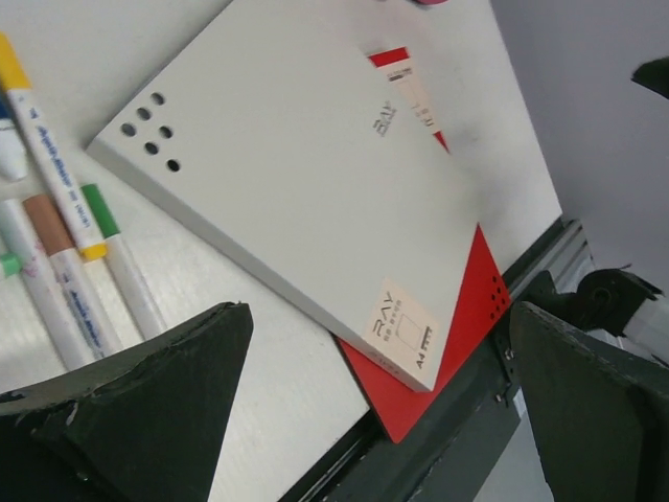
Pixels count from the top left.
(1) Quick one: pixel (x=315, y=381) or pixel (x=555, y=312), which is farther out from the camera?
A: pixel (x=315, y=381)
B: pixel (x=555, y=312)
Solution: B
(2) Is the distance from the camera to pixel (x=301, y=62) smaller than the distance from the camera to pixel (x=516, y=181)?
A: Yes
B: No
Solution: A
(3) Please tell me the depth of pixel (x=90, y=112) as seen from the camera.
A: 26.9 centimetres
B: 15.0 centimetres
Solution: A
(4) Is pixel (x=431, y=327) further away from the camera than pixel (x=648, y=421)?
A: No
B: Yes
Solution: B
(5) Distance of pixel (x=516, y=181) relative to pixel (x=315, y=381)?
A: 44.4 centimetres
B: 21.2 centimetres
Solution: A
